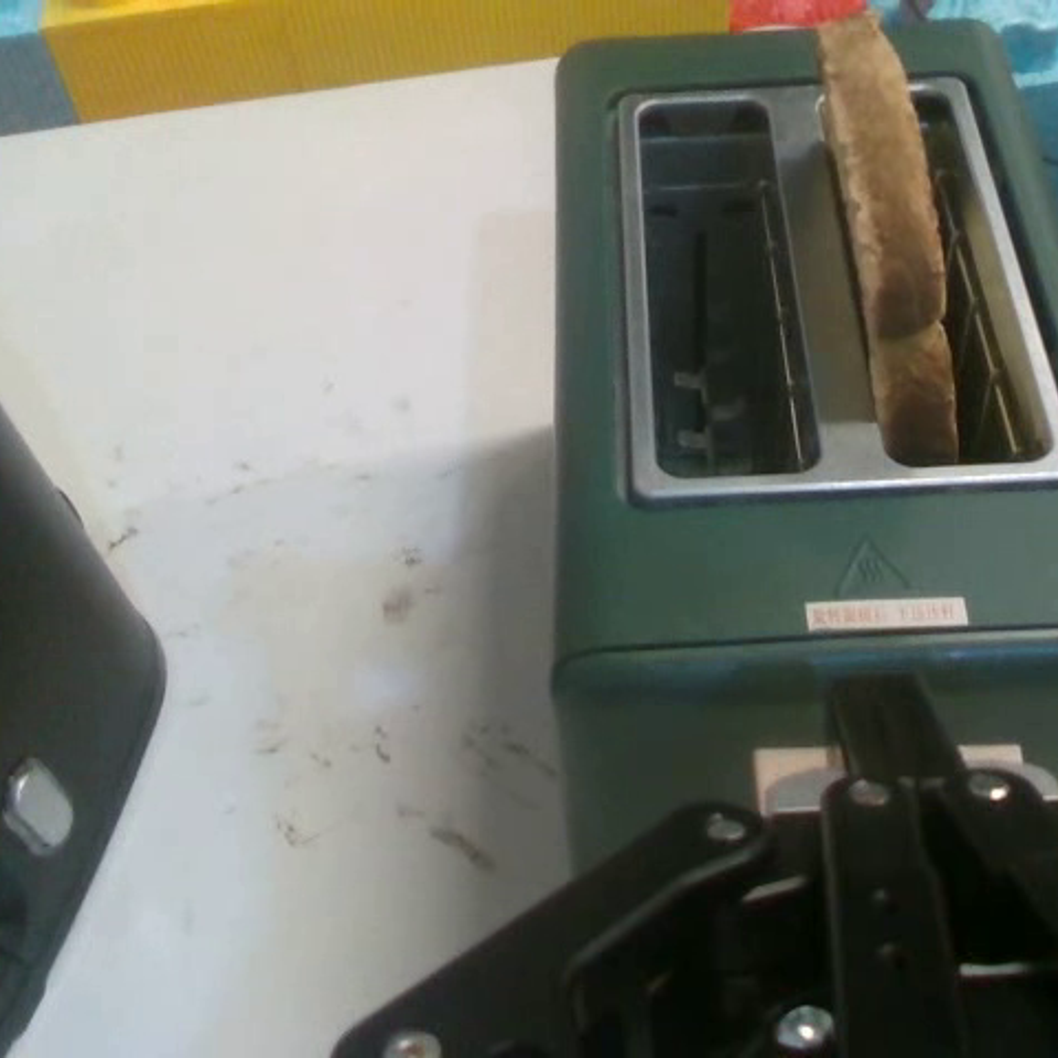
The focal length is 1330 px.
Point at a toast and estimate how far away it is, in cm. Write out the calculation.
Pixel: (898, 243)
Edges: (851, 248), (938, 232)
Span in pixels = sqrt((938 - 851)^2 + (248 - 232)^2) = 88 px
Physical span: about 1.7 cm
Depth = focal length * physical span / span in pixels = 1330 * 1.7 / 88 = 25.7 cm
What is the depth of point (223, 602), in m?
0.456
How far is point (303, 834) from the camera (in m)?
0.402
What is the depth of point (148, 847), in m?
0.400
